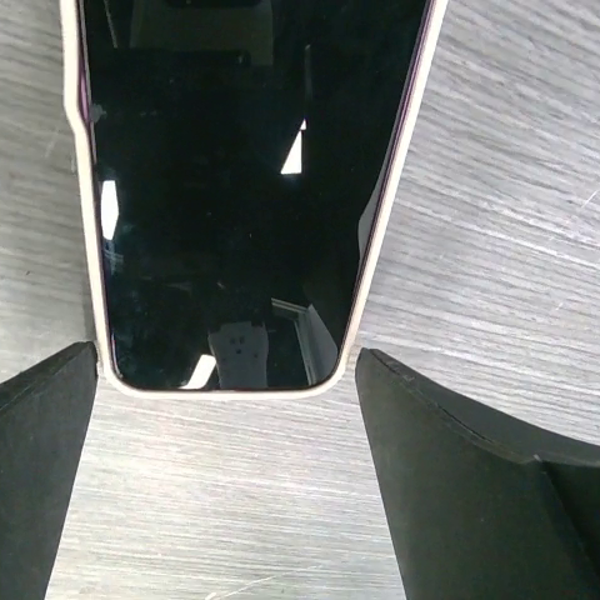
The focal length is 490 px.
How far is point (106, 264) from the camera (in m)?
0.131
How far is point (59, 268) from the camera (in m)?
0.138
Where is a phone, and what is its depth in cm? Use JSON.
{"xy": [244, 128], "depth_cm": 11.3}
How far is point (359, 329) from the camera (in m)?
0.162
